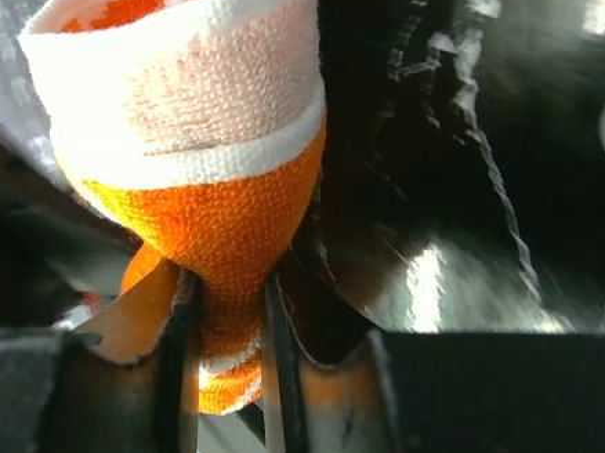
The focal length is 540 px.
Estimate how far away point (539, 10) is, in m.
0.081
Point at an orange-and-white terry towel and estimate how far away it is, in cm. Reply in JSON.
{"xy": [181, 89], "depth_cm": 8.9}
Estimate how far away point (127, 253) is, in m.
0.186
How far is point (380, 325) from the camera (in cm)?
15.0
